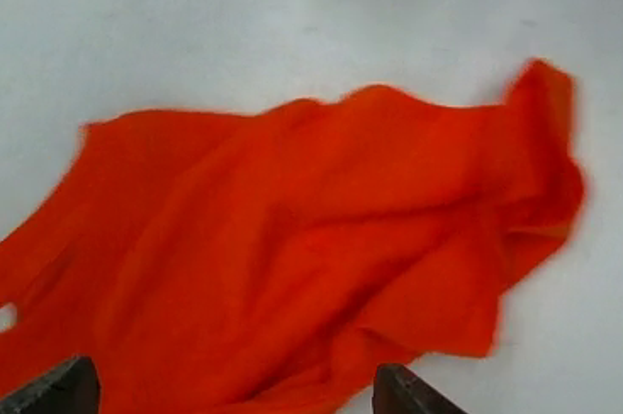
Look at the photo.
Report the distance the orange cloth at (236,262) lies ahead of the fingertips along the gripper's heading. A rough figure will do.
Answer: 14 cm
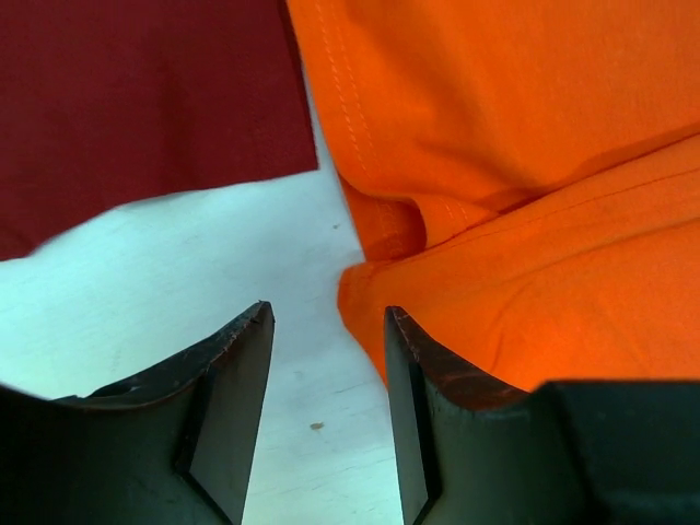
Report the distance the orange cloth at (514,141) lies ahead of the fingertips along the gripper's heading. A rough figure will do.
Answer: 6 cm
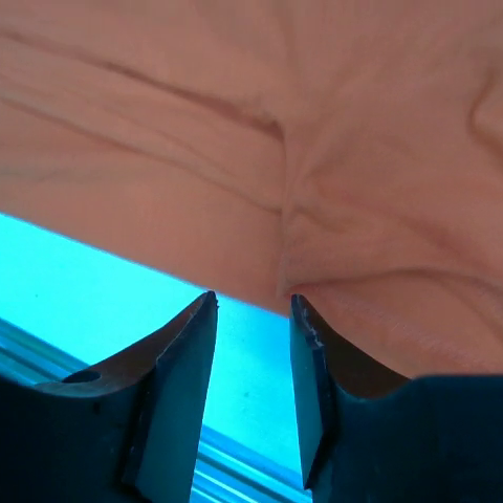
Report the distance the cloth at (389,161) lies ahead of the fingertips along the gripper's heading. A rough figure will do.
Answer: 7 cm
